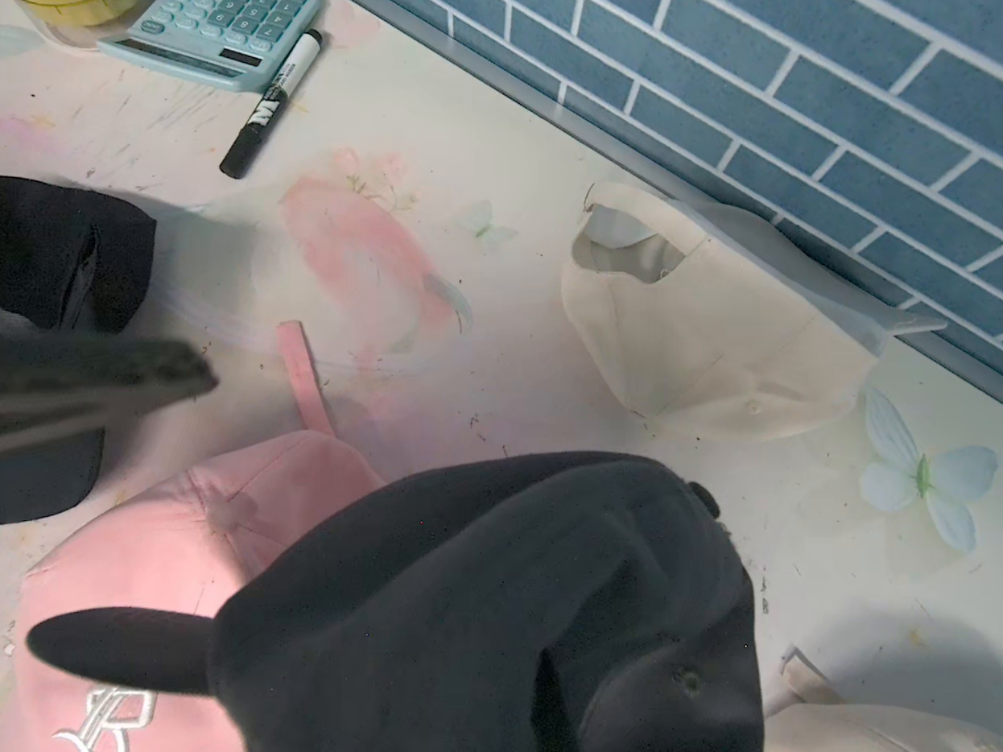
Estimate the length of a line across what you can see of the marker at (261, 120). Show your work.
True span: about 14.7 cm
Endpoints: (228, 175), (318, 31)
Apparent span = sqrt((318 - 228)^2 + (175 - 31)^2) = 170 px
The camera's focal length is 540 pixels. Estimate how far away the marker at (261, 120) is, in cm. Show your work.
Distance = focal length * true span / apparent span = 540 * 14.7 / 170 = 46.7 cm
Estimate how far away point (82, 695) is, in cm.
27.8
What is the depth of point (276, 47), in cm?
45.9
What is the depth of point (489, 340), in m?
0.415
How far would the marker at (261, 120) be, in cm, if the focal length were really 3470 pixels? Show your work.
Distance = focal length * true span / apparent span = 3470 * 14.7 / 170 = 300.1 cm
